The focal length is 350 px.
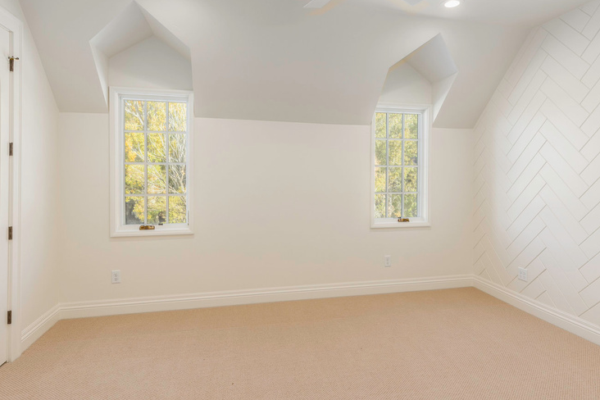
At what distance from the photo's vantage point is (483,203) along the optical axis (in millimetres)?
3914

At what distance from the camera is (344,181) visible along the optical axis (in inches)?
150

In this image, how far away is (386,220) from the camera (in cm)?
410

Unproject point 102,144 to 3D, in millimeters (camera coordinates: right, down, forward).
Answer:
(-1799, -520, 3325)

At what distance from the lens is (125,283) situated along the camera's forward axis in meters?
3.46

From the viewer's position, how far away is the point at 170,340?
2.93m

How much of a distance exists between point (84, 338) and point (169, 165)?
1.62m

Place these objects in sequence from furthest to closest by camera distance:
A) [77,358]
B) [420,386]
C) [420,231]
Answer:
[420,231]
[77,358]
[420,386]

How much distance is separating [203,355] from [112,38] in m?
2.67

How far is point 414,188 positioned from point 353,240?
1009 mm

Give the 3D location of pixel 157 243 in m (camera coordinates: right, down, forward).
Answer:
(-1.34, 0.40, 3.49)

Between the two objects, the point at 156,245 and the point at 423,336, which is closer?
the point at 423,336

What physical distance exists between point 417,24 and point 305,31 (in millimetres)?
1022

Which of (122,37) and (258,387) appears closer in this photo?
(258,387)

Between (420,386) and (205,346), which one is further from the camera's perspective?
(205,346)

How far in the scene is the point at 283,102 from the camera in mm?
3483

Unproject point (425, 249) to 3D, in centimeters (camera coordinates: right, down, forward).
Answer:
(145, 56, 402)

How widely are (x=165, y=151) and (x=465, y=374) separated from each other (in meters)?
3.19

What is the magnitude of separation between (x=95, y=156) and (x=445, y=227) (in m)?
3.70

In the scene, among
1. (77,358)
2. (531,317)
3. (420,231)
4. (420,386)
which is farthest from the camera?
(420,231)

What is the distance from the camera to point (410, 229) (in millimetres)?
3981

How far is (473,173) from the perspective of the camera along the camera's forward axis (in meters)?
4.05

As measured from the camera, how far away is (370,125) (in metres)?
3.81
